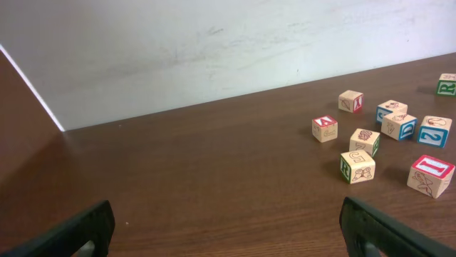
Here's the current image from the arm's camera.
- If the block @ (431, 170) were knocked straight sideways toward the closer of the photo's left and right edges, which edge would it head for, left or right?
= right
- In a frame centered on the cube @ (357, 160) with image x pointing right, is the x coordinate of the block @ (431, 170) positive or negative?
= positive
- From the camera's perspective, if the gripper moves sideways to knock the cube @ (357, 160) aside, is the gripper side farthest from the cube @ (357, 160) its left or right?
= left
